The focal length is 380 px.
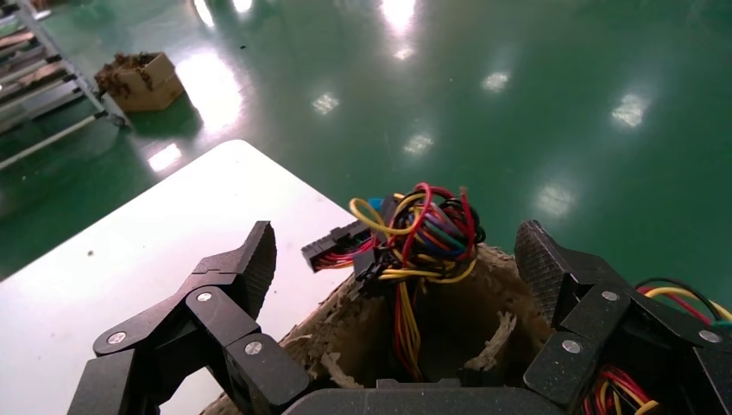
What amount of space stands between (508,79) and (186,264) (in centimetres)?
186.7

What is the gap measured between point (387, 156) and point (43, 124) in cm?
245.6

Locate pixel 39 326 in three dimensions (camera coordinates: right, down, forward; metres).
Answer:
(-0.506, 0.176, 0.573)

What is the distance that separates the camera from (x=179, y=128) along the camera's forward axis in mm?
2192

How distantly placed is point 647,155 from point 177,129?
7.685 ft

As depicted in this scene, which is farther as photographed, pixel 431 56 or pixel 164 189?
pixel 431 56

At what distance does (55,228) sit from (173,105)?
1.000 meters

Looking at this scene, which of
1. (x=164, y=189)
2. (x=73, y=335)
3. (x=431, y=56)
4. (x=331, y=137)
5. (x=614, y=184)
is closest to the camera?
(x=73, y=335)

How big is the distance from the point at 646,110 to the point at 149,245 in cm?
194.6

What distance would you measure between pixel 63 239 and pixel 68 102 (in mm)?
1572

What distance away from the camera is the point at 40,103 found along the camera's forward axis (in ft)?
8.927

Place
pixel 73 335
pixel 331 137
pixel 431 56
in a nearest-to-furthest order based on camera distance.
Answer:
pixel 73 335 < pixel 331 137 < pixel 431 56

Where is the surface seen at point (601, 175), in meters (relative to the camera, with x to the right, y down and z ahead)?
(0.893, -0.137, 1.436)

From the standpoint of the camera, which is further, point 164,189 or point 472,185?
point 472,185

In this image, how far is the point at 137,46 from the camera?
10.517 ft

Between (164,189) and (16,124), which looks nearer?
(164,189)

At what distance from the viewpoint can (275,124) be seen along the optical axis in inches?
80.27

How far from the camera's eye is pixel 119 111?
242.0 centimetres

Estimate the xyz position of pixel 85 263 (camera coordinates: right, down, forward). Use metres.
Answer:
(-0.490, 0.089, 0.645)

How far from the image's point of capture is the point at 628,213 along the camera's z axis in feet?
4.285

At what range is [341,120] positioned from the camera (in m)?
1.960

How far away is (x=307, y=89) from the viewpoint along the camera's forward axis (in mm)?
2233

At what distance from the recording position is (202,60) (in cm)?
276.8
